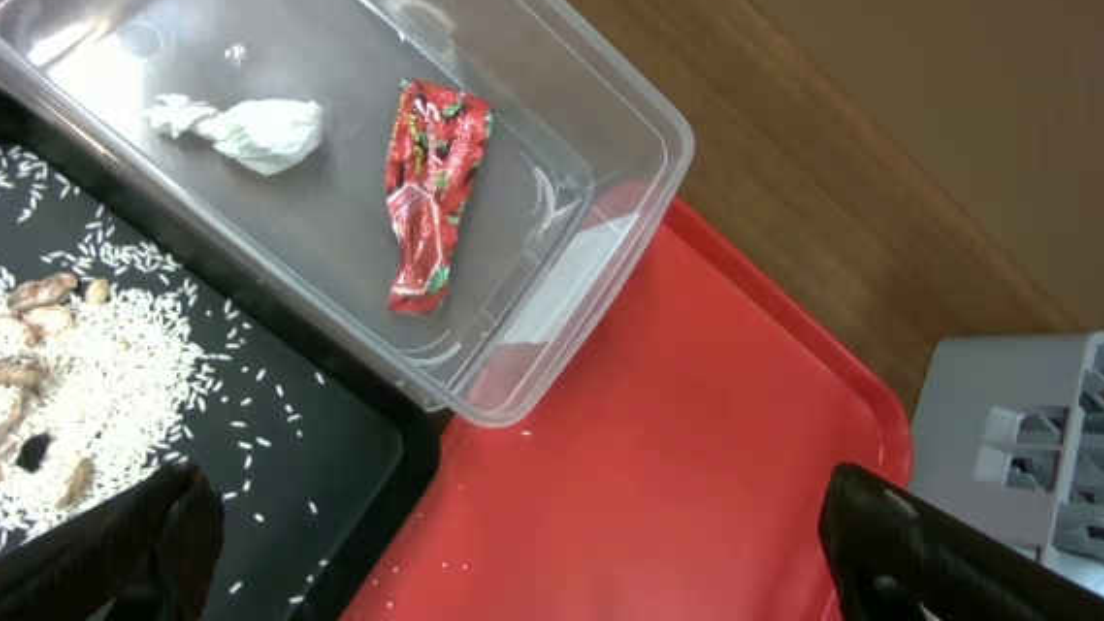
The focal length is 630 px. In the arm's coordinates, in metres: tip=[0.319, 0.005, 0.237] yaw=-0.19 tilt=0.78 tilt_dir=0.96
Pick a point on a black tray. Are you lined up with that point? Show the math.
Black tray: at (357, 466)
Going straight down, the gripper lands at: (335, 446)
Offset right in the picture ≈ 0.012 m
Offset up in the picture ≈ -0.010 m
Picture right, in the arm's axes = (cos(yaw), sin(yaw)) = (cos(-0.19), sin(-0.19)) = (0.982, -0.189)
Picture up, in the arm's axes = (-sin(yaw), cos(yaw)) = (0.189, 0.982)
Move = offset right · picture right + offset up · picture up = 0.012 · (0.982, -0.189) + (-0.010) · (0.189, 0.982) = (0.010, -0.012) m
Goal = tip + move = (0.319, 0.005) + (0.010, -0.012) = (0.329, -0.007) m
Distance to move = √(0.010² + (-0.012)²) = 0.016 m
Lined up (within 0.02 m)? 0.016 < 0.02, so yes
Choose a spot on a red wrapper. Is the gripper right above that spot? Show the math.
Red wrapper: at (445, 117)
Going straight down, the gripper lands at: (335, 446)
Offset right in the picture ≈ 0.046 m
Offset up in the picture ≈ 0.184 m
Picture right, in the arm's axes = (cos(yaw), sin(yaw)) = (cos(-0.19), sin(-0.19)) = (0.982, -0.189)
Picture up, in the arm's axes = (-sin(yaw), cos(yaw)) = (0.189, 0.982)
Move = offset right · picture right + offset up · picture up = 0.046 · (0.982, -0.189) + 0.184 · (0.189, 0.982) = (0.080, 0.172) m
Goal = tip + move = (0.319, 0.005) + (0.080, 0.172) = (0.399, 0.177) m
Distance to move = √(0.080² + 0.172²) = 0.190 m
Lined up (within 0.02 m)? 0.190 ≥ 0.02, so no
